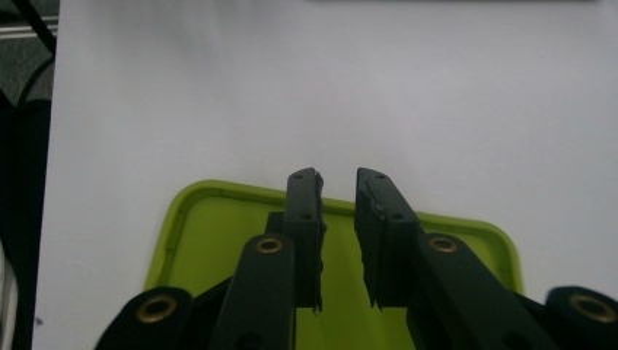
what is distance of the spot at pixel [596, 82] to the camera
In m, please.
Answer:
Depth: 0.219 metres.
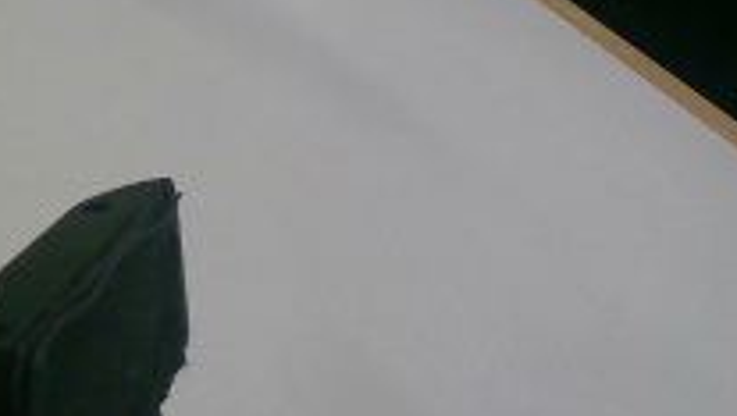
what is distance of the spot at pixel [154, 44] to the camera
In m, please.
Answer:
Depth: 0.299 metres.
